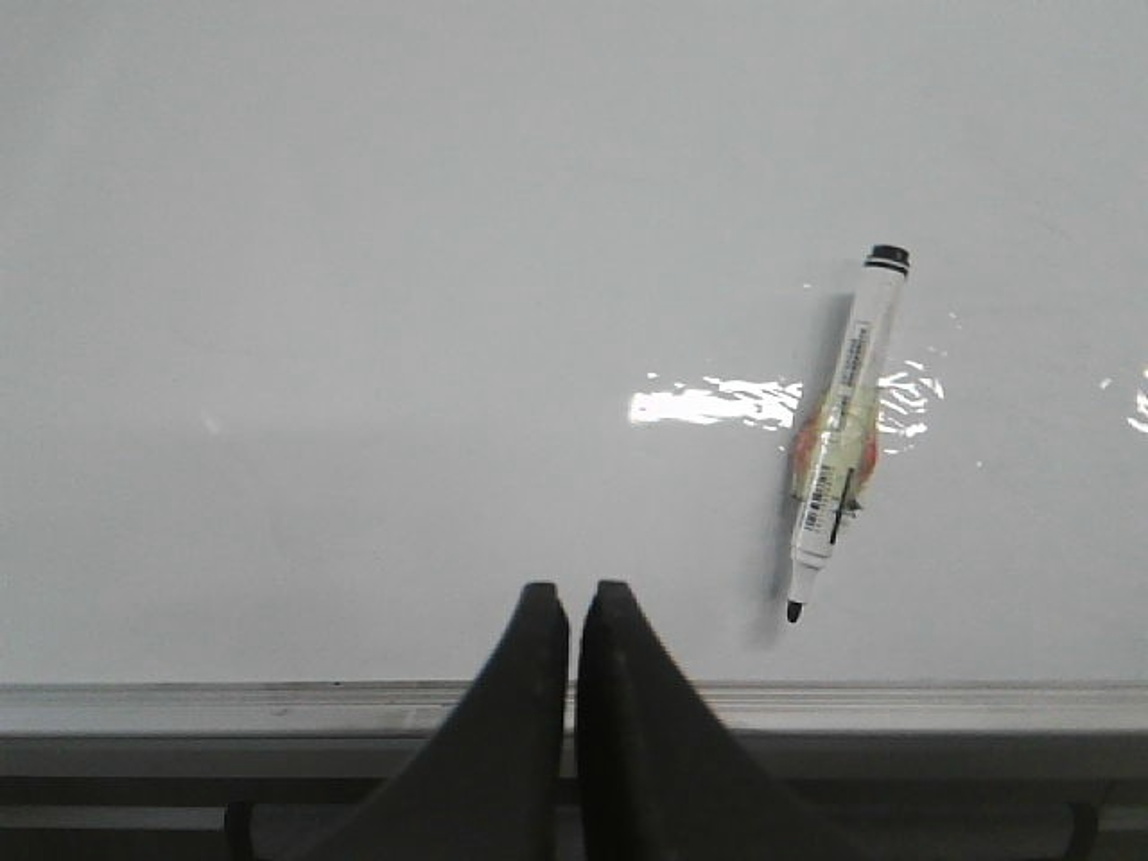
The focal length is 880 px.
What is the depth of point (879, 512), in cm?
33.5
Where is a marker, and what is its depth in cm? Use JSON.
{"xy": [834, 458], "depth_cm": 31.3}
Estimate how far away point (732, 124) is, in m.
0.343
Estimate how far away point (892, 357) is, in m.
0.337
